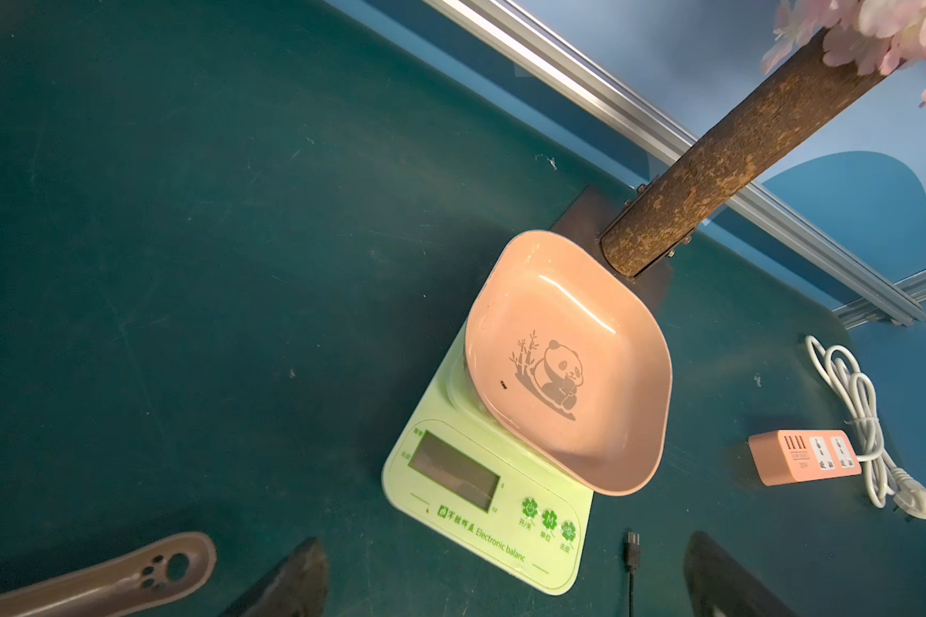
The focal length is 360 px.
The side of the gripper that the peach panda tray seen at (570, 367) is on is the right.
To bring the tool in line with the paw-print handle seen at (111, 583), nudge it left.
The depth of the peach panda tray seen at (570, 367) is 248 mm.
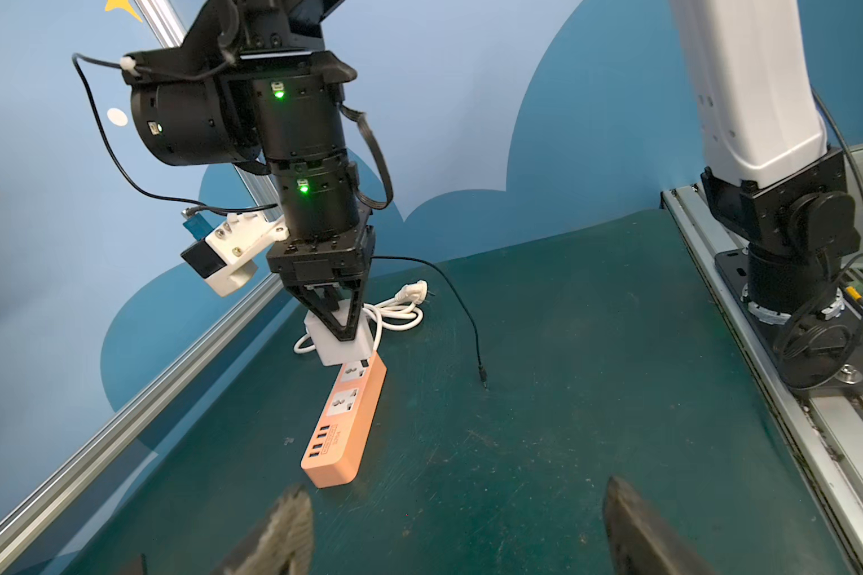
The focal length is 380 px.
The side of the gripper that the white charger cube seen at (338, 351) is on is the left.
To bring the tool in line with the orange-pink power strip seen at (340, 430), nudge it left.
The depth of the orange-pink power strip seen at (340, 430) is 386 mm.
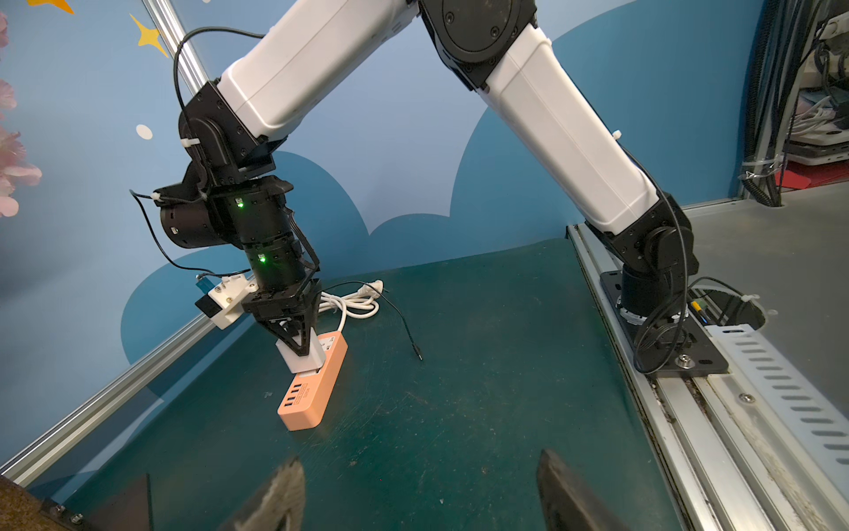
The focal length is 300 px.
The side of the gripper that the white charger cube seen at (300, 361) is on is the left.
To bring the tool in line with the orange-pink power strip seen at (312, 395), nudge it left.
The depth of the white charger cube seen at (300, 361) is 406 mm.
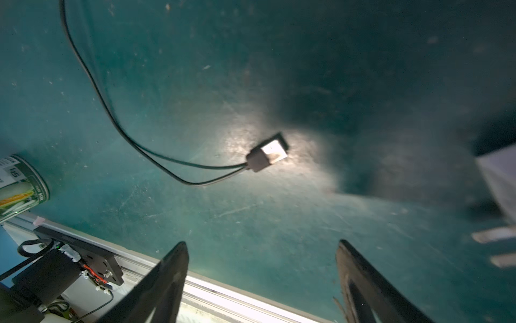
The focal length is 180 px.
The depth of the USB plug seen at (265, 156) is 119 mm.
